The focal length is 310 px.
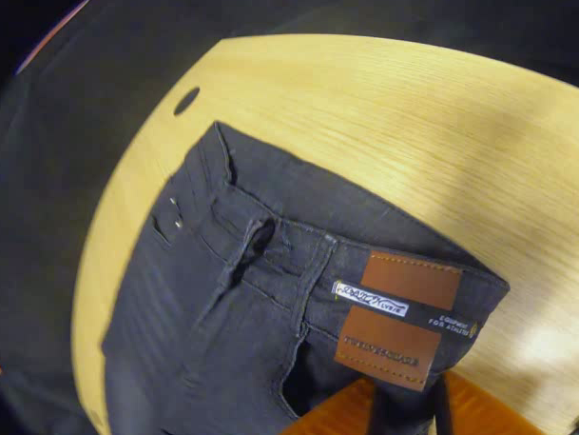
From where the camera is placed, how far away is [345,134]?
0.681ft

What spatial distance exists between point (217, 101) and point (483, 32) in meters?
0.613

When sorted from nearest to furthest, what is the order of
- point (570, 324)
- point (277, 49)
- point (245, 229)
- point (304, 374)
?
point (570, 324), point (304, 374), point (245, 229), point (277, 49)

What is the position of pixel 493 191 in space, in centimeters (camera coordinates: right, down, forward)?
(10.4, -1.8, 13.2)

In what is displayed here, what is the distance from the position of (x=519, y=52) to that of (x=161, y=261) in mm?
832

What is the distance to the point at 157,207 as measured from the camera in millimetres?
326

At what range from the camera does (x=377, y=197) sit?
0.559 ft

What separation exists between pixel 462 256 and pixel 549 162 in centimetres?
8.1

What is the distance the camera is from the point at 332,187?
19.1cm

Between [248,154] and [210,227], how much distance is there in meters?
0.074

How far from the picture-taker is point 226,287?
207 mm

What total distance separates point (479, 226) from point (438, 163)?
0.164ft

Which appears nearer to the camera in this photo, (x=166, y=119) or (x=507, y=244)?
(x=507, y=244)

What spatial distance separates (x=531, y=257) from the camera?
10.9cm

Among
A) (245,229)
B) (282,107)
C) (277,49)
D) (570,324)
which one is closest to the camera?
(570,324)

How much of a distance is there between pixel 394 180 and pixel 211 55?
0.520 metres

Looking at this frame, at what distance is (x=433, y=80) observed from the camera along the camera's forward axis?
0.604ft

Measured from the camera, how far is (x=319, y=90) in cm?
24.7

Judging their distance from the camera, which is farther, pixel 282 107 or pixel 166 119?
pixel 166 119

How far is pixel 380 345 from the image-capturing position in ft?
0.376

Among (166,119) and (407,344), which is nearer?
(407,344)

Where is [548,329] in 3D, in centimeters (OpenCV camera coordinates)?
(11.4, 5.8, 9.2)

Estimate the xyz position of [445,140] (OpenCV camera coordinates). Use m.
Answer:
(0.089, -0.055, 0.160)
